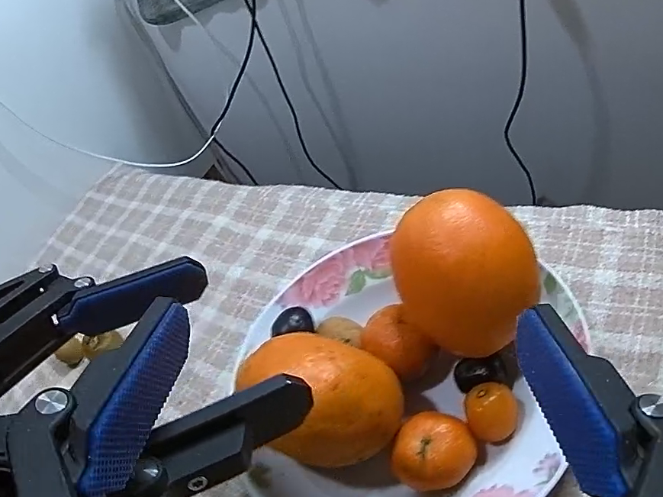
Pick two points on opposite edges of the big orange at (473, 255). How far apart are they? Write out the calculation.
Actual size ≈ 6.3 cm
Opposite edges: (420, 328), (506, 211)
Size in pixels = sqrt((506 - 420)^2 + (328 - 211)^2) = 145 px
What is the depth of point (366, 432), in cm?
16.7
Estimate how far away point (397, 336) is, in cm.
21.3
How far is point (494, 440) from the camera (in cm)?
17.6
